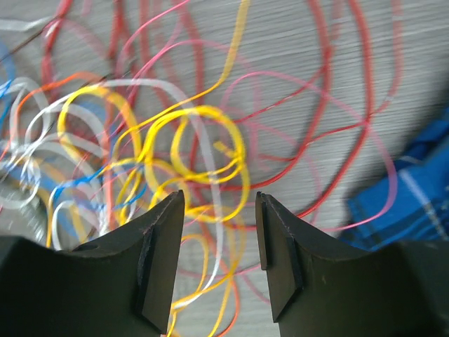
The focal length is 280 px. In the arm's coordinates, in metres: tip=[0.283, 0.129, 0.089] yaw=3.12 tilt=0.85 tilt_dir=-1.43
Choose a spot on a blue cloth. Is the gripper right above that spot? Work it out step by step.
Blue cloth: pixel (418, 214)
Going straight down, the gripper lands at: (237, 187)
Gap right in the image ≈ 0.120 m
Gap up in the image ≈ -0.010 m
Image right, in the arm's axes = (cos(yaw), sin(yaw)) = (cos(3.12), sin(3.12)) = (-1.000, 0.022)
Image up, in the arm's axes = (-sin(yaw), cos(yaw)) = (-0.022, -1.000)
Move = gap right × image right + gap up × image up = 0.120 × (-1.000, 0.022) + (-0.010) × (-0.022, -1.000) = (-0.120, 0.013) m
Goal = tip + move = (0.283, 0.129) + (-0.120, 0.013) = (0.163, 0.142) m
Length of the move = √((-0.120)² + 0.013²) = 0.121 m
Lined up (within 0.02 m)? 0.121 ≥ 0.02, so no
